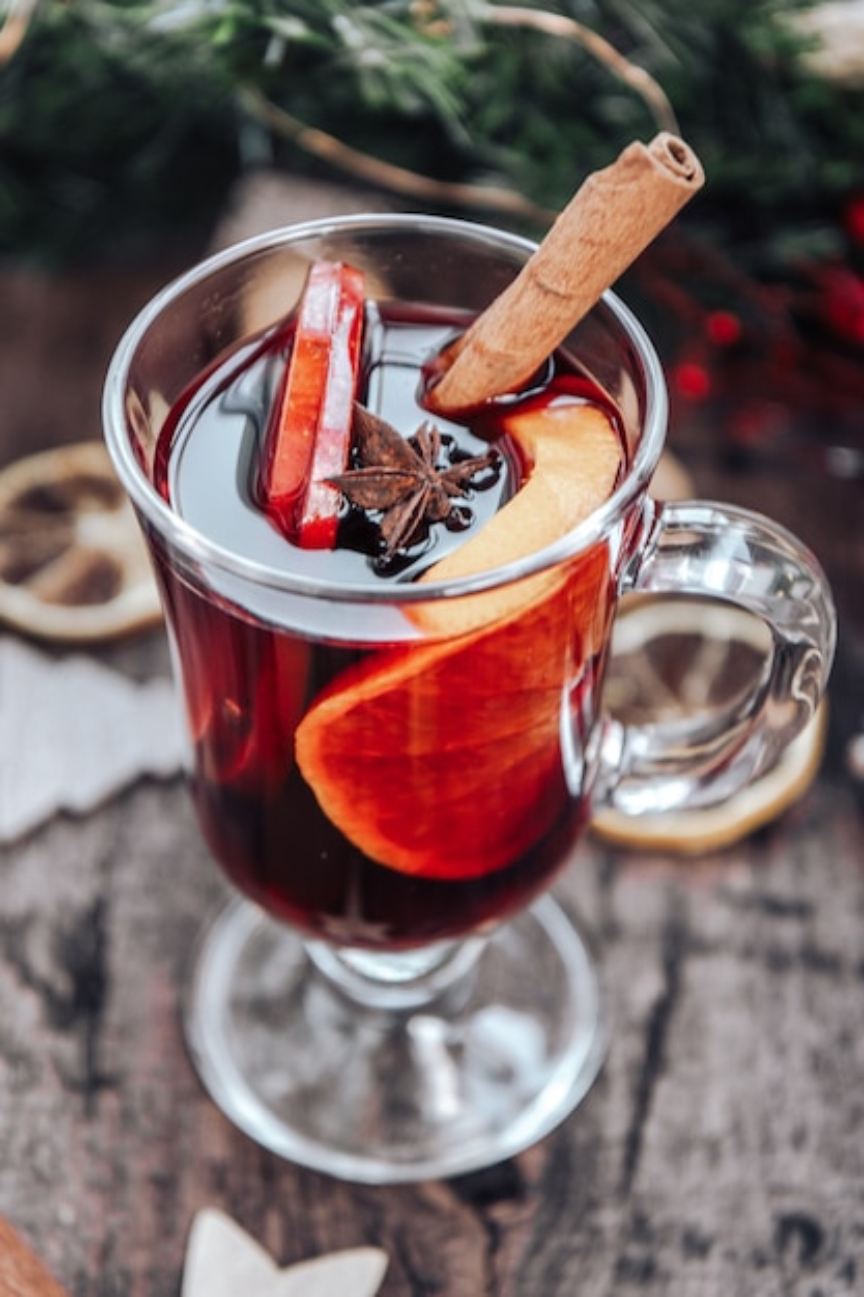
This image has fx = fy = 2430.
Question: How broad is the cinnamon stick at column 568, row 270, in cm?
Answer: roughly 1.0cm

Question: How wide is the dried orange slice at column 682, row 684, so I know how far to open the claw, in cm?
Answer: roughly 4.7cm

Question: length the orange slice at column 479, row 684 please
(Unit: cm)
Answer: It's about 6.8cm long.

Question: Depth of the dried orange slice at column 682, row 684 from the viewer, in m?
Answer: It's 0.450m away.

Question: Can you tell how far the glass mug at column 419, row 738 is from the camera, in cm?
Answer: Somewhere near 32.8cm.

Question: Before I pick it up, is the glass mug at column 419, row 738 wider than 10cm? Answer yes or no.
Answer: no

